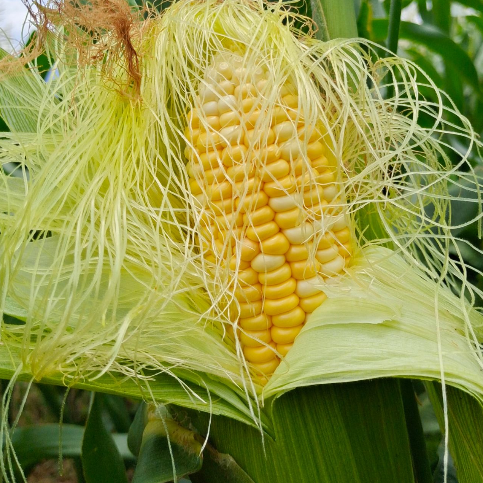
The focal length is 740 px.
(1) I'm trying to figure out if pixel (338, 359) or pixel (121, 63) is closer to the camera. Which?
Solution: Pixel (338, 359).
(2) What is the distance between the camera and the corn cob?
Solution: 243mm.
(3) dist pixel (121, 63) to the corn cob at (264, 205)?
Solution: 72mm.
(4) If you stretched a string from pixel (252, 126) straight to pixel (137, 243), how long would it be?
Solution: 55mm.
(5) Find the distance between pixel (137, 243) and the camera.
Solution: 247mm.
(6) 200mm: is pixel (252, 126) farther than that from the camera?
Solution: Yep.
